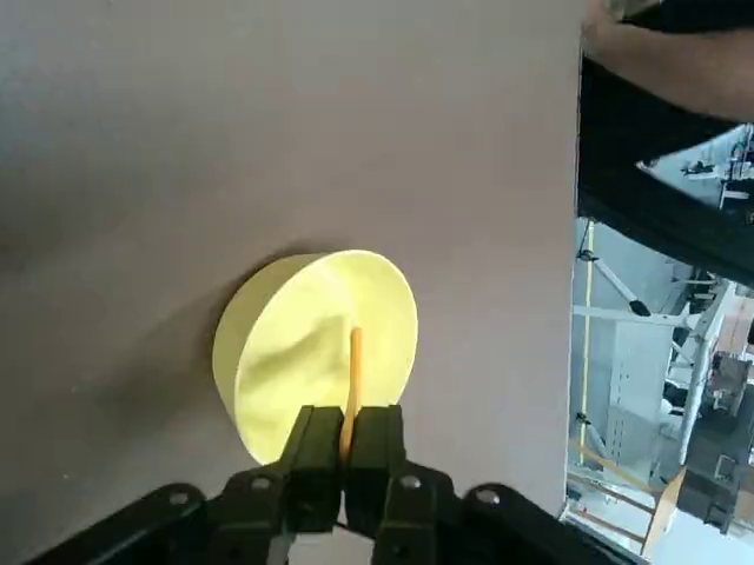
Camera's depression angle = 42 deg
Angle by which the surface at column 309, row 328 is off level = 2 deg
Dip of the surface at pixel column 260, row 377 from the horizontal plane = 19 deg
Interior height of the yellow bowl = 4.2 cm
